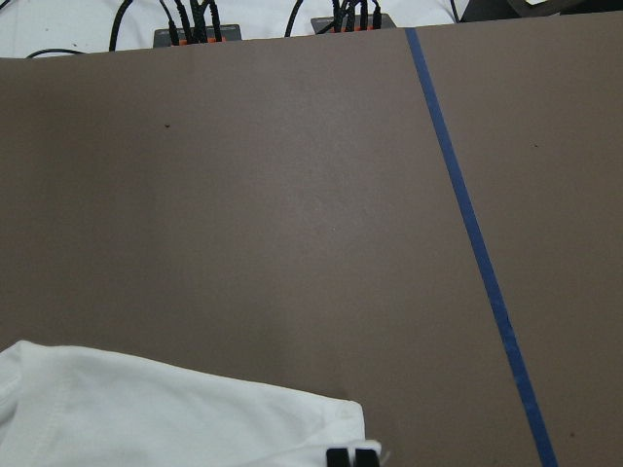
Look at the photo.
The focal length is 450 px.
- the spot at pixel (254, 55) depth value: 38 cm
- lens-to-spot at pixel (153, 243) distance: 31 cm
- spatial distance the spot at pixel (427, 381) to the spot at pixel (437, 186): 14 cm
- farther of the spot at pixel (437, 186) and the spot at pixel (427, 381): the spot at pixel (437, 186)
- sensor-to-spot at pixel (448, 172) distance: 35 cm
